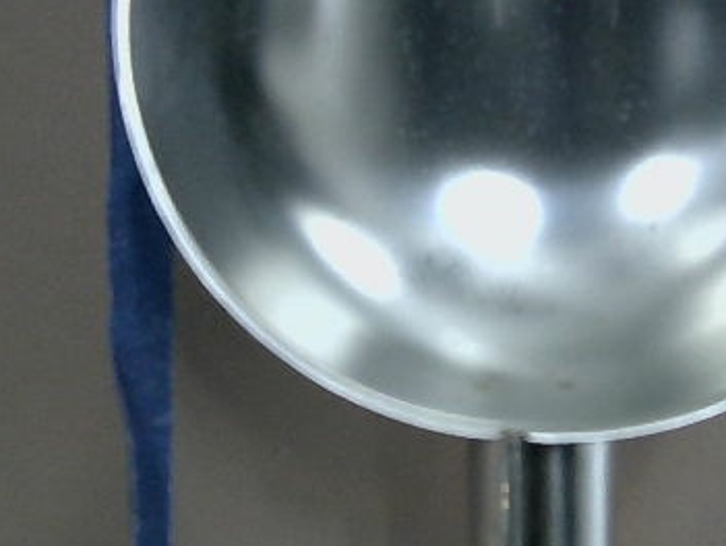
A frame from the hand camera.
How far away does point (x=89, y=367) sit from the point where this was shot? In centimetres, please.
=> 16.0 centimetres.
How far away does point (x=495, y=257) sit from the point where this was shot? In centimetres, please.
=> 13.2 centimetres.
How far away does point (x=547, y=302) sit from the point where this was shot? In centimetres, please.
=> 13.0 centimetres.
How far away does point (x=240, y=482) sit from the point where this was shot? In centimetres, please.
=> 16.5 centimetres.
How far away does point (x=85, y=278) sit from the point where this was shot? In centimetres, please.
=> 15.6 centimetres.
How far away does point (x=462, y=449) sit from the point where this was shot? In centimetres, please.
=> 16.6 centimetres.
